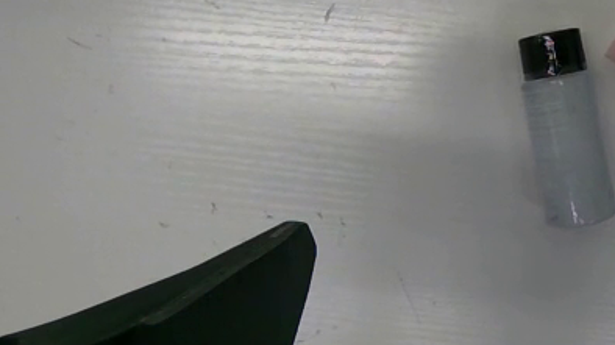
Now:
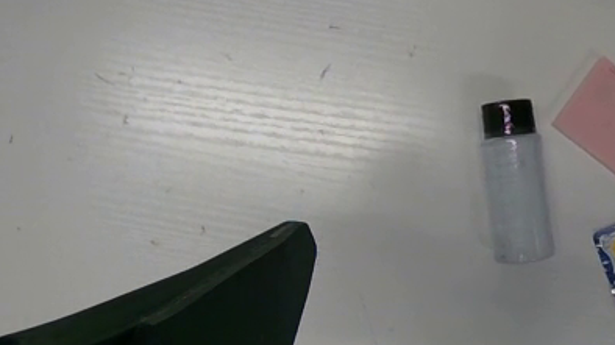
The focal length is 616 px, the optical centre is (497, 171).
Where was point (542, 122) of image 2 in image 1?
[594, 54]
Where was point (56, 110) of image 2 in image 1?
[34, 84]
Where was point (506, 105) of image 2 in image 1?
[549, 38]
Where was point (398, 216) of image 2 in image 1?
[431, 176]
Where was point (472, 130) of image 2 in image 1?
[510, 69]
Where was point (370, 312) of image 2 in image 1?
[409, 286]
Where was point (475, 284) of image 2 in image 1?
[525, 248]
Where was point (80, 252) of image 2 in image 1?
[87, 239]
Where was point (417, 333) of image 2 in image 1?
[463, 304]
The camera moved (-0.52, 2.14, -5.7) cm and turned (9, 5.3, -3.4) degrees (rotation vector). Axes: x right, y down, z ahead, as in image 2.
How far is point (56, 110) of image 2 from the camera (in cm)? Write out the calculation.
Match in image 1: (34, 84)
Lens distortion: too large to triangulate
Depth by eye ≈ 32.1 cm
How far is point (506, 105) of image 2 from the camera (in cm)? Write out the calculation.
Match in image 1: (549, 38)
Lens distortion: small
Without the rotation = (549, 38) rotated by (-9, -5.3, 3.4) degrees = (496, 139)
Shift in y = 139 - 105 = 34 px
Pixels from centre = 139 - 171 = -32 px
Depth = (focal length * move down - pixels from centre * move ahead) / shift = (616 * 2.14 - (-32) * (-5.7)) / 34 = (1318.24 - 182.4) / 34 = 1135.84 / 34 = 33.4 cm
